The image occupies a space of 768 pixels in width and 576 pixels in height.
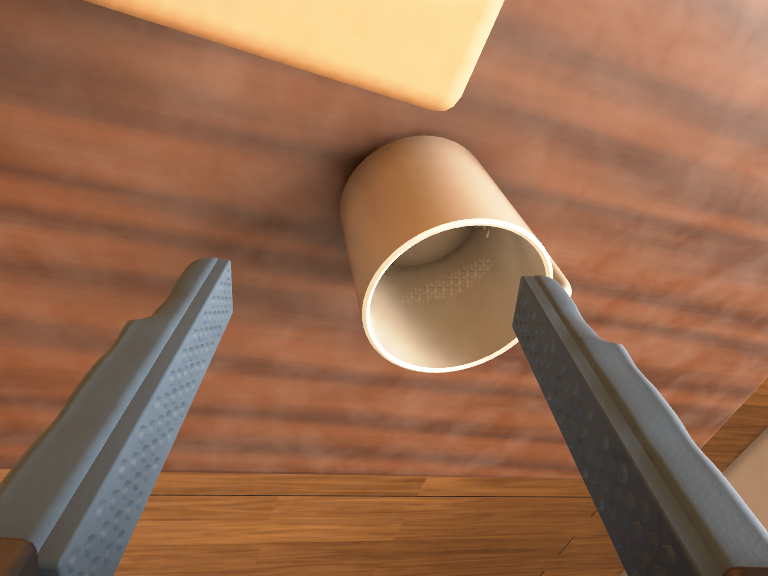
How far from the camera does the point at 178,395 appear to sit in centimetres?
11.6

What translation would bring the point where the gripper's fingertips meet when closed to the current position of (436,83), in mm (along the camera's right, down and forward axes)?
(18, -63, 7)

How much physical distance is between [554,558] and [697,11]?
2625 millimetres

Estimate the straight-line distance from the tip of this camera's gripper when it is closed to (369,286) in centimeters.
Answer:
14.0

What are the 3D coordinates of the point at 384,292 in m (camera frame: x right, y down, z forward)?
(0.000, 0.003, 0.400)

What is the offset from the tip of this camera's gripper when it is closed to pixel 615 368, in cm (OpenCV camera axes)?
(5.0, 1.5, -4.6)

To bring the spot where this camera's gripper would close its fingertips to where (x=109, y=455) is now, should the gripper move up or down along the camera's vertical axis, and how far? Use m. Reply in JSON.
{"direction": "down", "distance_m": 0.024}

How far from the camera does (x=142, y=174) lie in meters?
0.36

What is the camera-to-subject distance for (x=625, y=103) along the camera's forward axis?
0.40 meters

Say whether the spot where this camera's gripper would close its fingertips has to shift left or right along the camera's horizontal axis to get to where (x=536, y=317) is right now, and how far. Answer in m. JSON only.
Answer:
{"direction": "right", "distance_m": 0.041}

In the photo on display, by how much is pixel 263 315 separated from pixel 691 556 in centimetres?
39.2

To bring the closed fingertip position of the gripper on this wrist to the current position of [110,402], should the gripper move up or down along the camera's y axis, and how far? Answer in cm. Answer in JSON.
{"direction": "down", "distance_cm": 1.8}

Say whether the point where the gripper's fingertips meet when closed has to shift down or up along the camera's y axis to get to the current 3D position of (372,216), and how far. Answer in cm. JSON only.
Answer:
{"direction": "up", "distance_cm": 4.2}

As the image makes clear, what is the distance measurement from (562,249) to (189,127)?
28.9 cm

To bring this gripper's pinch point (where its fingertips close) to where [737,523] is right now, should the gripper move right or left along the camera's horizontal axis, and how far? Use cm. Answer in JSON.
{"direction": "right", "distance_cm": 5.3}

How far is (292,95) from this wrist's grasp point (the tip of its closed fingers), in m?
0.22

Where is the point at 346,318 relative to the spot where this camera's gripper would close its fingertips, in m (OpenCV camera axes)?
(-0.027, 0.023, 0.298)

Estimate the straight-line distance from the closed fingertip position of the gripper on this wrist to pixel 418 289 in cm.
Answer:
25.0

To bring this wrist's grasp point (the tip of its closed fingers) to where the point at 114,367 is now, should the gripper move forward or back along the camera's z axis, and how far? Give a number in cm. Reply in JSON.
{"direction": "back", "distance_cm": 5.9}

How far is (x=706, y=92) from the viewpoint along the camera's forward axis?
0.40 metres
